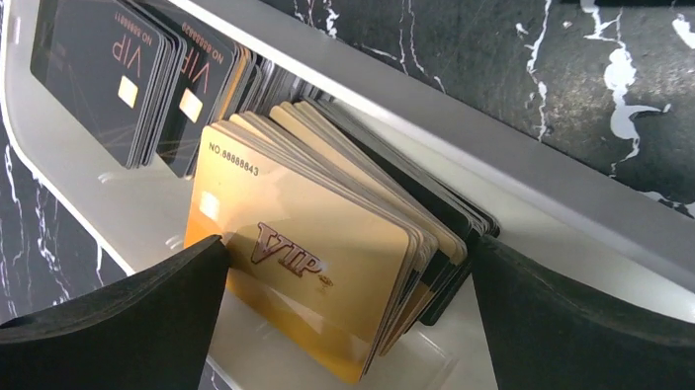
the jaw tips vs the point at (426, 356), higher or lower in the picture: higher
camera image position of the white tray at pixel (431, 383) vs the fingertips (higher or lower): lower
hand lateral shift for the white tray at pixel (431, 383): right 0.04 meters
